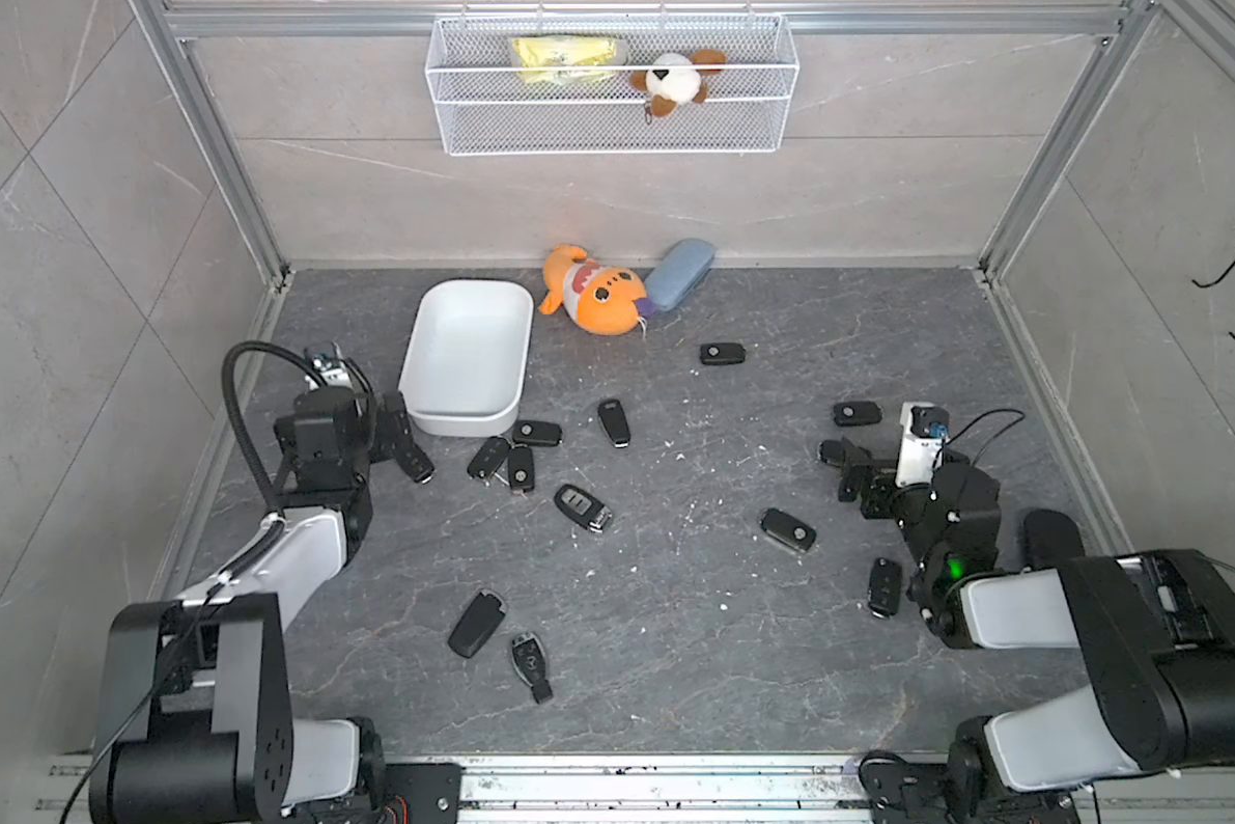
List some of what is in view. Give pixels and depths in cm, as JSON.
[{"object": "black key right side", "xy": [854, 413], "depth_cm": 104.5}, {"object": "large black key front", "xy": [479, 621], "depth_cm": 86.7}, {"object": "black silver key front", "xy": [529, 657], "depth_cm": 83.5}, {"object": "yellow item in basket", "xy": [538, 59], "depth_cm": 85.9}, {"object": "blue grey pouch", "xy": [683, 267], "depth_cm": 119.5}, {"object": "orange plush toy", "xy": [597, 298], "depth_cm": 107.4}]
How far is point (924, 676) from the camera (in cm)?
83.3
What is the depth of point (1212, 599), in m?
0.487
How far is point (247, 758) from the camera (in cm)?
42.8
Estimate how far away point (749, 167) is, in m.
1.132
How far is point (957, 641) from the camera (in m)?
0.687
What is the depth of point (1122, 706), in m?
0.467
